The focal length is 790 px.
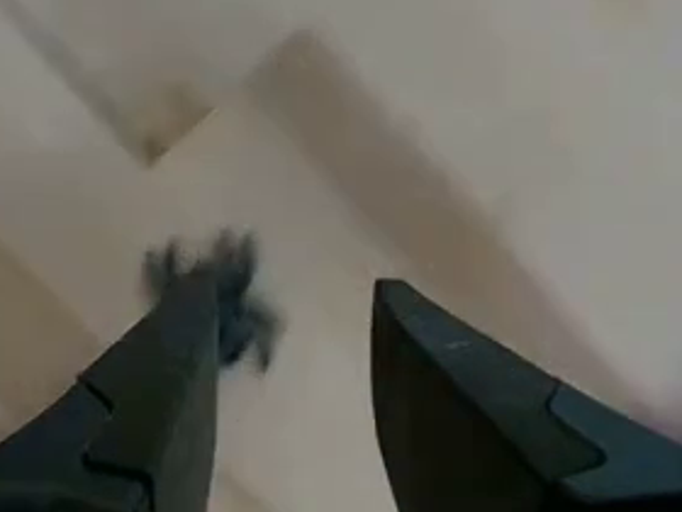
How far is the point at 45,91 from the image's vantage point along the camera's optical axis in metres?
0.151

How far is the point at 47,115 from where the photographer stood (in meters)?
0.152

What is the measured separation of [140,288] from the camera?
161 mm

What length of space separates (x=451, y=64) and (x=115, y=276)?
80mm

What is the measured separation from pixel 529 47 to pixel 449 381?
10.0 cm

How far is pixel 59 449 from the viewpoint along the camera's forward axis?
6.1cm

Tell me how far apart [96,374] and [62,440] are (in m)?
0.013

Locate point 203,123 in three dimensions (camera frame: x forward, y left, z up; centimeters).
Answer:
(15.6, 2.8, 2.7)

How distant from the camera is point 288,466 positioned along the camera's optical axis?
0.561ft

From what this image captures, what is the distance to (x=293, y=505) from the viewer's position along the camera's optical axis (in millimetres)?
173

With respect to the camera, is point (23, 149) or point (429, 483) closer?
point (429, 483)

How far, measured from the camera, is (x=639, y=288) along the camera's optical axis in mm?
173

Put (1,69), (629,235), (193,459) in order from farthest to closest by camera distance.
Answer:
(629,235), (1,69), (193,459)

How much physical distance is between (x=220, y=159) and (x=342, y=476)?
7.2cm

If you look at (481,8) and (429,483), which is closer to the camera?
(429,483)

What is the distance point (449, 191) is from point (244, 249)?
0.043 meters

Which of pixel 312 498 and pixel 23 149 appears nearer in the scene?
pixel 23 149

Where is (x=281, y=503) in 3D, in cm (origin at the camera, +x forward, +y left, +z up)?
(17.2, 1.3, -5.2)

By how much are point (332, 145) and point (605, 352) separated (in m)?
0.071

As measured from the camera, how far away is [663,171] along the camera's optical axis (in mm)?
169

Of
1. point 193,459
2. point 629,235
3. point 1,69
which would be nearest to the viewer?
point 193,459

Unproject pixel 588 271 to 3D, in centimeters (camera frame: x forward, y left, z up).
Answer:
(17.1, -5.0, -0.3)

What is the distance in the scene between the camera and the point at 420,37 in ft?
0.521
